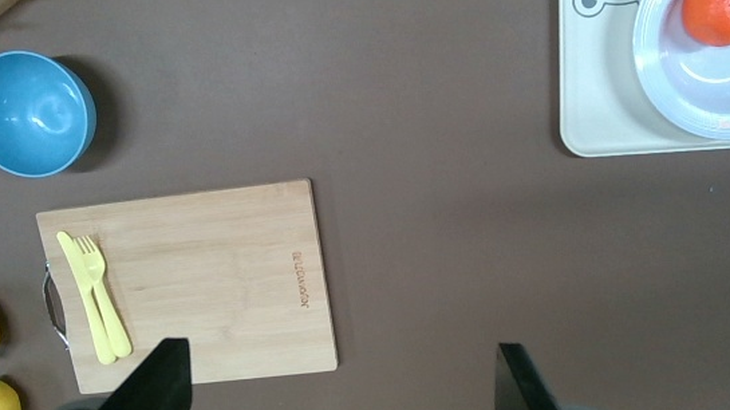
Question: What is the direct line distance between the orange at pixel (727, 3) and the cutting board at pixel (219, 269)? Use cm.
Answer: about 61.9 centimeters

